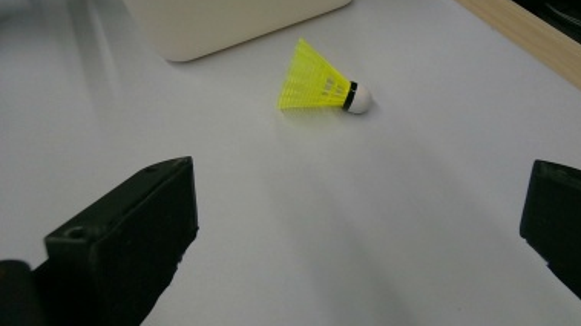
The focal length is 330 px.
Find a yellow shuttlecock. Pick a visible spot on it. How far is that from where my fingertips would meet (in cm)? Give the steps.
Where the fingertips would meet: pixel (350, 161), depth ≈ 11.2 cm
Yellow shuttlecock: pixel (316, 88), depth ≈ 29.1 cm
Forward = object depth - fingertip depth = 29.1 - 11.2 = 17.9 cm
Right of the fingertips ≈ -1.6 cm
Down from the fingertips ≈ -5.4 cm
Straight-line distance = sqrt(forward^2 + right^2 + down^2) = sqrt(17.9^2 + (-1.6)^2 + (-5.4)^2) = 18.8 cm
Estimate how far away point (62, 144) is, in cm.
29.1
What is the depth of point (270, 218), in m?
0.252
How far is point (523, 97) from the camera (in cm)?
32.3
